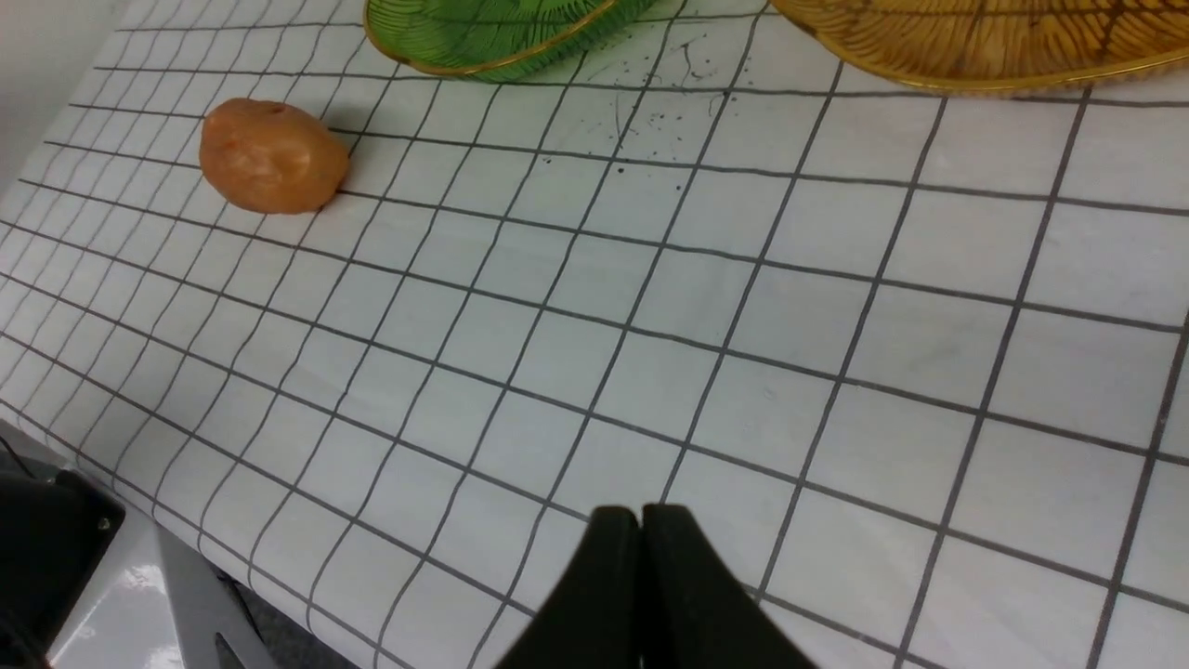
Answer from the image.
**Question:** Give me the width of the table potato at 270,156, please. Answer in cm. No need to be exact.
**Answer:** About 8 cm.

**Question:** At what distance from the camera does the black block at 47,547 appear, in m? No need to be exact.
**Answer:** About 0.44 m.

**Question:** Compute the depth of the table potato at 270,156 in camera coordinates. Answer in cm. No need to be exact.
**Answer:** About 46 cm.

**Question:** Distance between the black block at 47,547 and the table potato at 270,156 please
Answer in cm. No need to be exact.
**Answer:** About 23 cm.

